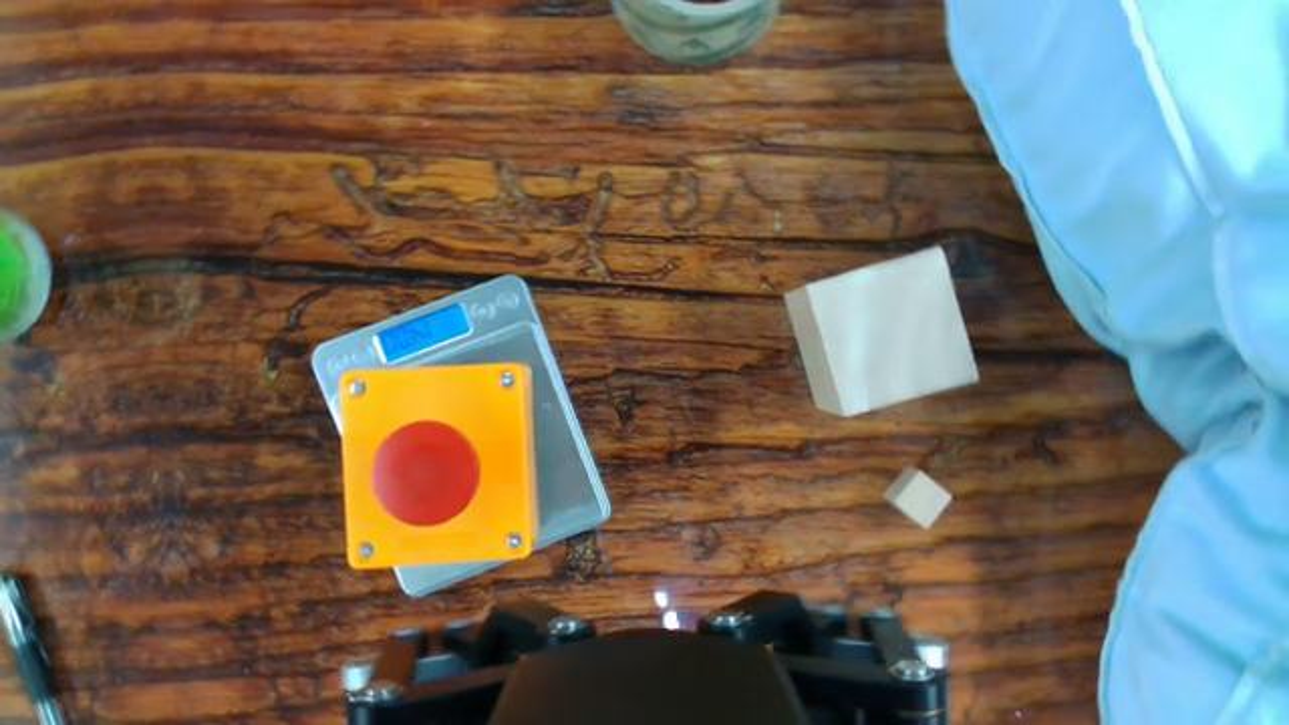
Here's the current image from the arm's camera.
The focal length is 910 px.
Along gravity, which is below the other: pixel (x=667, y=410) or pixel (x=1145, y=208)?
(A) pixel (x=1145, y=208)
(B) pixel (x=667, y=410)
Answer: B
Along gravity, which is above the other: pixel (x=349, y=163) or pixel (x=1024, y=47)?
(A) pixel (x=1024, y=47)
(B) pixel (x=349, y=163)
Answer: A
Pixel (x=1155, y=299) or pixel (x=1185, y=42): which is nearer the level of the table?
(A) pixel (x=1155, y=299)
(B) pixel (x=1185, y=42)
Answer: A
